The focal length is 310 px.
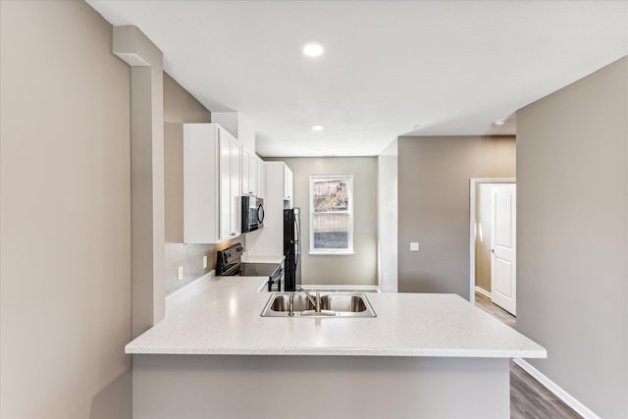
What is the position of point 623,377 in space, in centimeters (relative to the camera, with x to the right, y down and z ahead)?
(206, 112, 208)

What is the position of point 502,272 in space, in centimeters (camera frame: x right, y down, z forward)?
(311, 103, 514)

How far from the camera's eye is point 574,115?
2512 mm

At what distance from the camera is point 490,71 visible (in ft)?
7.34

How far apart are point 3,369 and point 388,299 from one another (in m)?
2.05

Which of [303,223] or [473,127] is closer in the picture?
[473,127]

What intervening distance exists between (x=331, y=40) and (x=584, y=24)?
1352 mm

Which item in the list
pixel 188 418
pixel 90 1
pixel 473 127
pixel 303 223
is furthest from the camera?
pixel 303 223

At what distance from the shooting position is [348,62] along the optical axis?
2074 millimetres

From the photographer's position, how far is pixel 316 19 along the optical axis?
1604 millimetres

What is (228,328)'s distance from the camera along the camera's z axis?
178cm

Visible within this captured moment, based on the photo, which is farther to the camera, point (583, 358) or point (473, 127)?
point (473, 127)

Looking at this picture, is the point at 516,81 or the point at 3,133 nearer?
the point at 3,133

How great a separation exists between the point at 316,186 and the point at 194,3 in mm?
4647

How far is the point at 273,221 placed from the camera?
4277 mm

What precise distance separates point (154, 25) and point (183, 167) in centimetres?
101

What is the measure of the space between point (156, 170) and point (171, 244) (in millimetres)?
700

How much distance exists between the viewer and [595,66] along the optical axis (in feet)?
7.24

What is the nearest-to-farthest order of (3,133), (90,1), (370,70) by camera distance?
(3,133) < (90,1) < (370,70)

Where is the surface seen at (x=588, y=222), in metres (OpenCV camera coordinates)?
(2.08, 0.10, 2.38)

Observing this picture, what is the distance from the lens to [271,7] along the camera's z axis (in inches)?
59.5

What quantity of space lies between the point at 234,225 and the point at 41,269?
157cm

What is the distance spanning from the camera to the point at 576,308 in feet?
8.09
